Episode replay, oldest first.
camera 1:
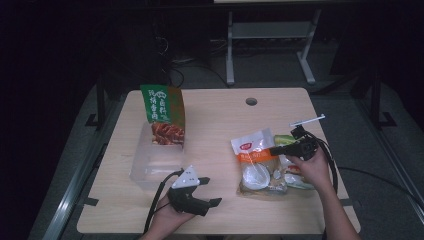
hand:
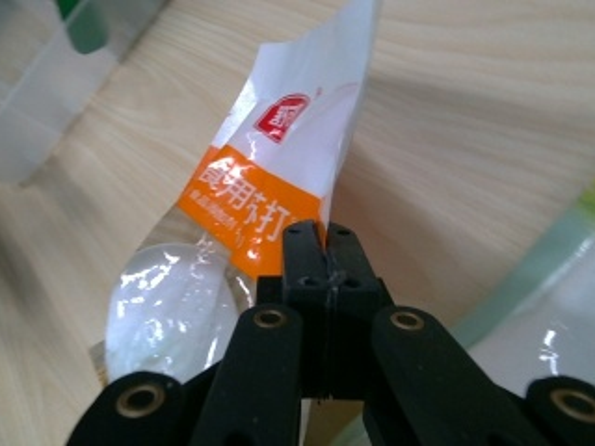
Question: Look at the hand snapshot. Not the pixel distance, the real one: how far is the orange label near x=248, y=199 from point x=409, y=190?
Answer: 0.070 m

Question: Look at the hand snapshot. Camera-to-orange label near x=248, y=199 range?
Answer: 0.159 m

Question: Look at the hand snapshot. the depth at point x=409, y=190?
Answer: 0.176 m

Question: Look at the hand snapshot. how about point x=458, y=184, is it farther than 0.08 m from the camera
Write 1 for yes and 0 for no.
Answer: 1

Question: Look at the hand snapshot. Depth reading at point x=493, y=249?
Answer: 0.154 m

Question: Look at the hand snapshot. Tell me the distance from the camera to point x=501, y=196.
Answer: 0.160 m

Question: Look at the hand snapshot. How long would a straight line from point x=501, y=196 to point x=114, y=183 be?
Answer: 0.231 m

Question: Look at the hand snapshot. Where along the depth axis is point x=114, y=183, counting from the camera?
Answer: 0.268 m

